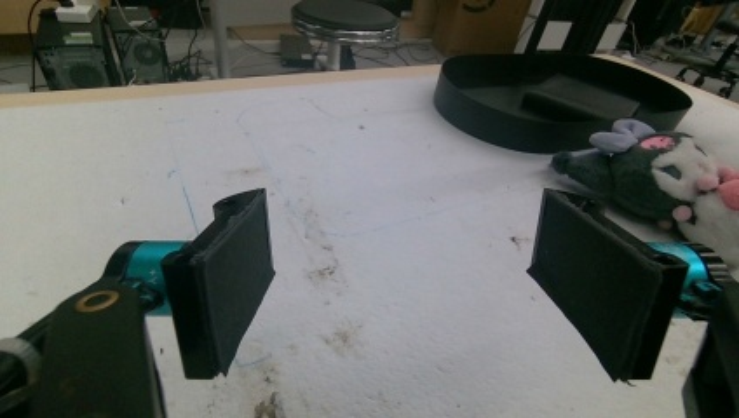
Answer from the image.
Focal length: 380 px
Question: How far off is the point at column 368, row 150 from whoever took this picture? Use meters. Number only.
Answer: 0.295

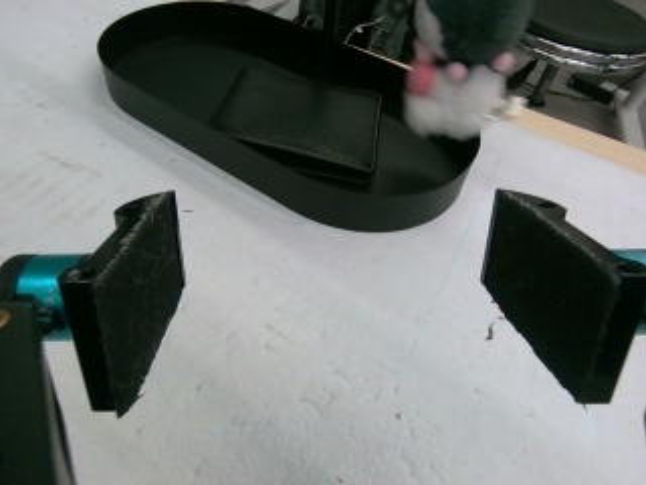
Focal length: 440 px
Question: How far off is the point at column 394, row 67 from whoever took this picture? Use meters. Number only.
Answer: 0.336

